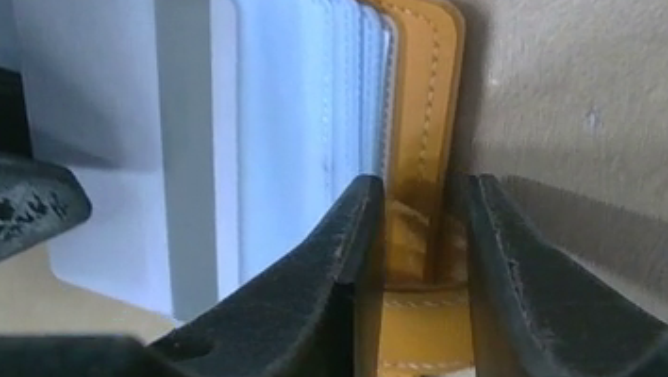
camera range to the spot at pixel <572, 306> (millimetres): 85
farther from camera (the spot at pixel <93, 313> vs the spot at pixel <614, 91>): spot at pixel <93, 313>
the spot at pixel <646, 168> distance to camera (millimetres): 128
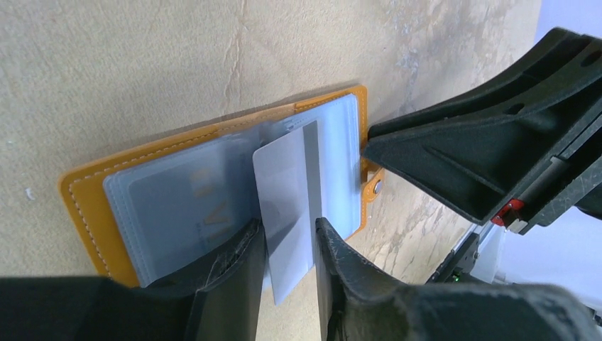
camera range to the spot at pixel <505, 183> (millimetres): 163
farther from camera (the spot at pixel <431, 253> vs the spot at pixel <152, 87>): spot at pixel <431, 253>
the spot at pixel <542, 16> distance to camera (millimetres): 438
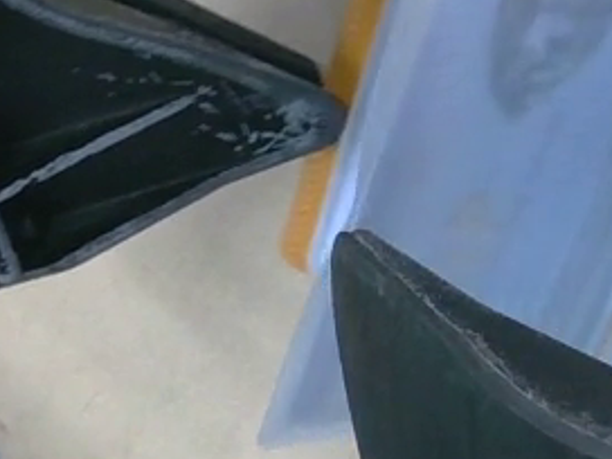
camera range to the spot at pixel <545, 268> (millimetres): 198
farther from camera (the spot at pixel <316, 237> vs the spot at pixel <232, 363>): spot at pixel <232, 363>
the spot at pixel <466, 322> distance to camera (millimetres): 109
